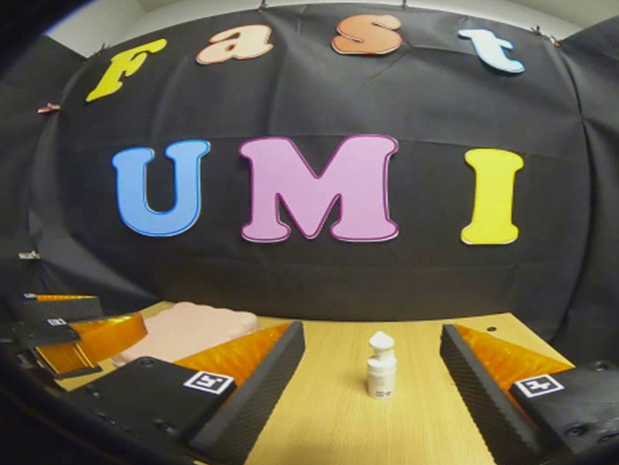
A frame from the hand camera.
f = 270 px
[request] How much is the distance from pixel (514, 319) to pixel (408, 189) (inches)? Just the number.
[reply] 20.5
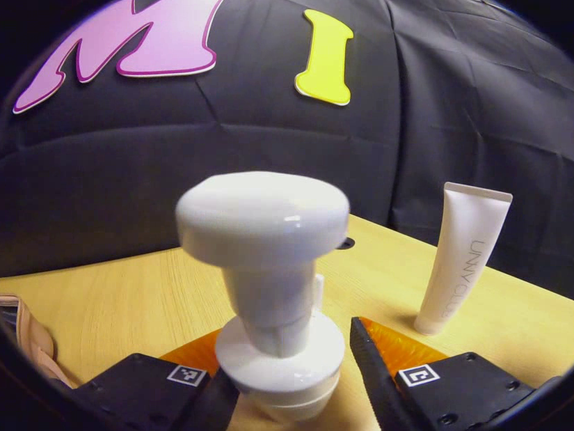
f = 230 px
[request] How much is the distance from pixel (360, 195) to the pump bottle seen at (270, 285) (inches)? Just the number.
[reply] 22.0
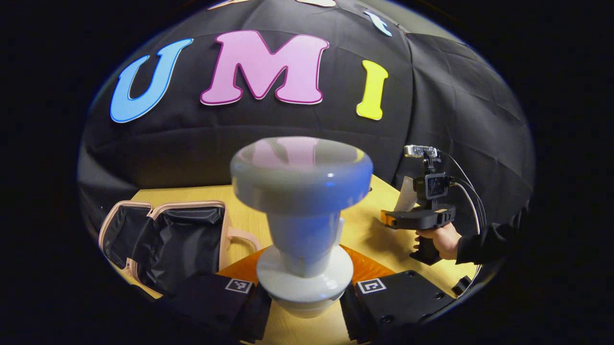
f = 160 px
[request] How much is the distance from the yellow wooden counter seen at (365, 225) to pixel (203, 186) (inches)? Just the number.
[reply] 22.8
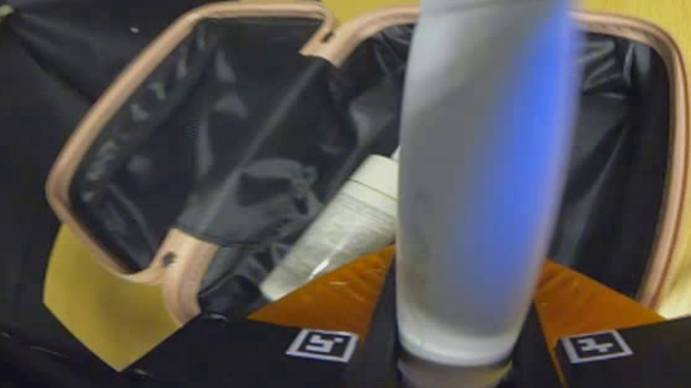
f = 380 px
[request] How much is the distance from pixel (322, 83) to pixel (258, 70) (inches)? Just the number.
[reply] 2.1
